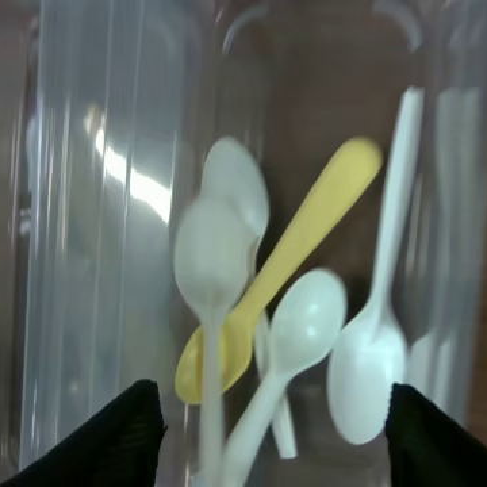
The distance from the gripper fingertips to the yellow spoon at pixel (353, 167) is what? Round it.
14 cm

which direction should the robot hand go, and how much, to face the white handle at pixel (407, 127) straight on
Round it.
6 cm right, then 3 cm up

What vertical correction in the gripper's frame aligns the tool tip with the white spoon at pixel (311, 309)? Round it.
5 cm down

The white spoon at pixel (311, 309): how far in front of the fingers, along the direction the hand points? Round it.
11 cm

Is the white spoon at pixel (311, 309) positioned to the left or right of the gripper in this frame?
right

